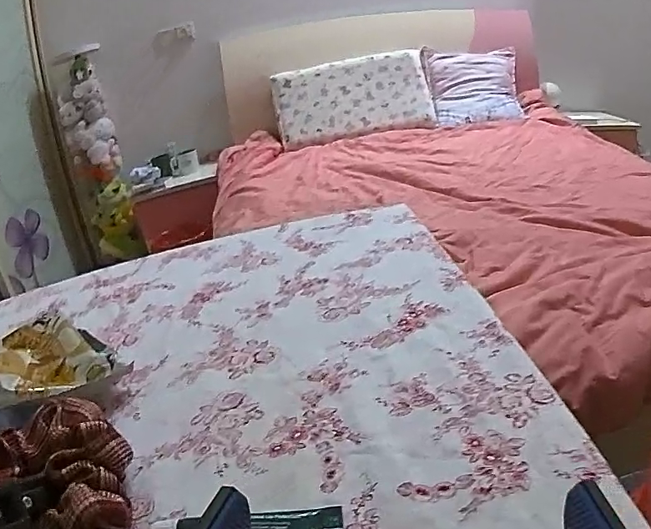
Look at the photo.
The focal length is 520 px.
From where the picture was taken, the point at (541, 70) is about 237.5 centimeters away.
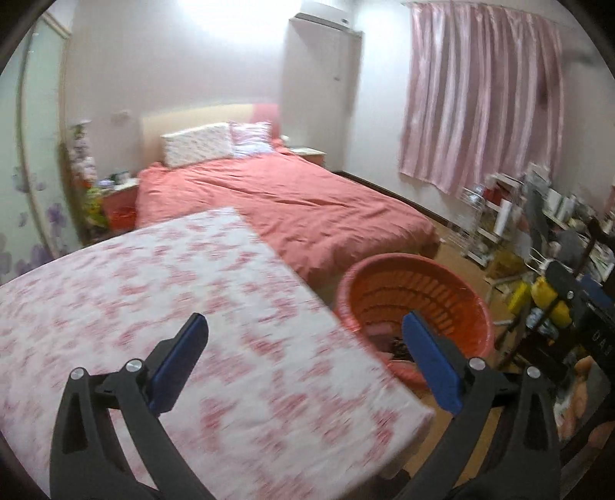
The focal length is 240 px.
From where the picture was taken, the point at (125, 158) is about 163.4 centimeters away.
